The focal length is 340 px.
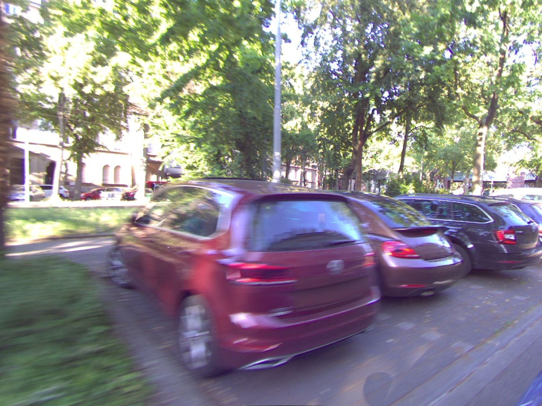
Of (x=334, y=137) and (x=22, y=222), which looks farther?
(x=334, y=137)

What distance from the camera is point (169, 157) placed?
18.9 m

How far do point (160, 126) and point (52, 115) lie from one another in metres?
12.9

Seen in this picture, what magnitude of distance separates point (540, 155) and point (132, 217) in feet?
174

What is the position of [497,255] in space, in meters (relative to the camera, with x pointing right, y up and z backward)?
(3.79, -0.85, -5.48)

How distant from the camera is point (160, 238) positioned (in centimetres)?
346

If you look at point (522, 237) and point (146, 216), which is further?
point (522, 237)

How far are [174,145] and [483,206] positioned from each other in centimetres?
1431

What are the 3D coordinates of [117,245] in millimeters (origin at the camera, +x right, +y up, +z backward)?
(-2166, -571, -4875)

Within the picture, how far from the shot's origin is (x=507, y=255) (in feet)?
17.7

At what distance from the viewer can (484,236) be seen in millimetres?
5645

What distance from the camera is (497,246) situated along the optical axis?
547 cm

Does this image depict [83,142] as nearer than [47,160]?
Yes

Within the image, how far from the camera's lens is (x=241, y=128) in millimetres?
13135

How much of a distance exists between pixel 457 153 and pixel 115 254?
3045 centimetres

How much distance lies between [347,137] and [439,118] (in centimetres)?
453

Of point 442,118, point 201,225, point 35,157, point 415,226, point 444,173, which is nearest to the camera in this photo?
point 201,225

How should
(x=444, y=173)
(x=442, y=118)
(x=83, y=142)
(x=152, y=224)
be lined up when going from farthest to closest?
1. (x=444, y=173)
2. (x=83, y=142)
3. (x=442, y=118)
4. (x=152, y=224)

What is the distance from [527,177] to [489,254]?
268 ft

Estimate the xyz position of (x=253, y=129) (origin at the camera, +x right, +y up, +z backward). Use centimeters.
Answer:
(-76, 303, -1443)

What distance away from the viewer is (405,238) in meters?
4.31

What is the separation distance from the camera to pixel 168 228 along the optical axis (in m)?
3.59

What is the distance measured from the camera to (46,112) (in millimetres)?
25583
